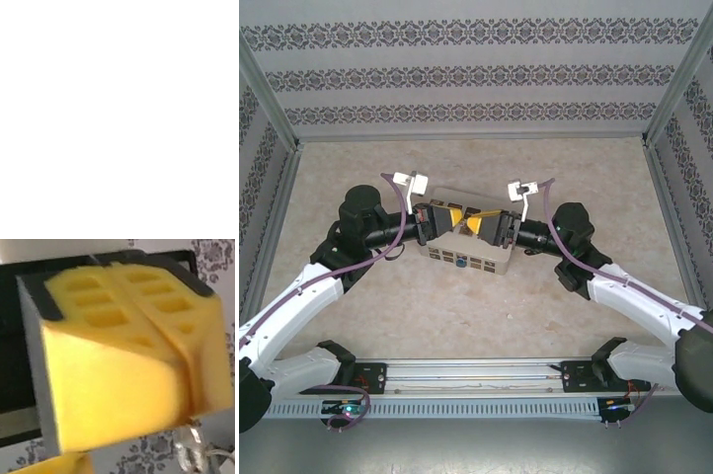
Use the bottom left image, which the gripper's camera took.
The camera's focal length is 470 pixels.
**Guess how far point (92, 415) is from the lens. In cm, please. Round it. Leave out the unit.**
12

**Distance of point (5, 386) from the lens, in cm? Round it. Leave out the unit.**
17

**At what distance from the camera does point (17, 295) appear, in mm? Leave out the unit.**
166

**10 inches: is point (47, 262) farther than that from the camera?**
no

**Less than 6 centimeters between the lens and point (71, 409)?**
no

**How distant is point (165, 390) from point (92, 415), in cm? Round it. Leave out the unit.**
2

